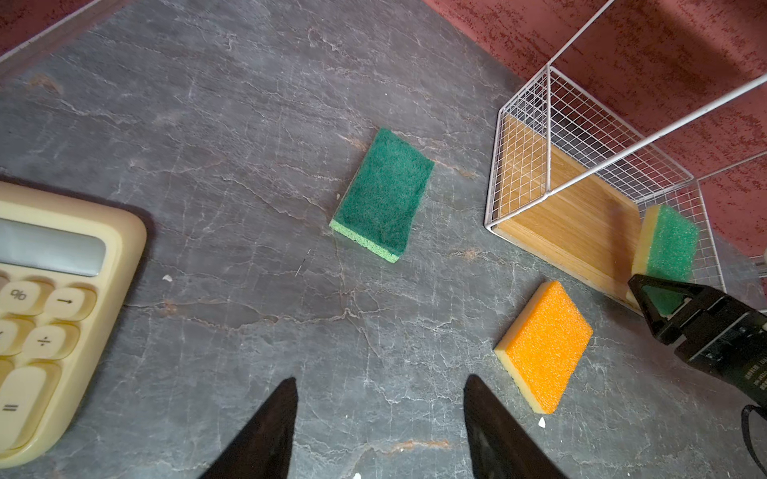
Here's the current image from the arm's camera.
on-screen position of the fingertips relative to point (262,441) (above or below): above
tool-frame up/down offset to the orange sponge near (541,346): 4.9 inches down
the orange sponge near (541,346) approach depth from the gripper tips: 5.2 inches
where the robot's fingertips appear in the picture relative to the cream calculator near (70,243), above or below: below
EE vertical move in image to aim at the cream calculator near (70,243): up
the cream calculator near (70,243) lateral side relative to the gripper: left
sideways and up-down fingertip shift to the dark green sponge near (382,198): 0.2 inches right; 0.2 inches up
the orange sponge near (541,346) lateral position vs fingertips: 6.5 inches right
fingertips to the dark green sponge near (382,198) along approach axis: 7.1 inches
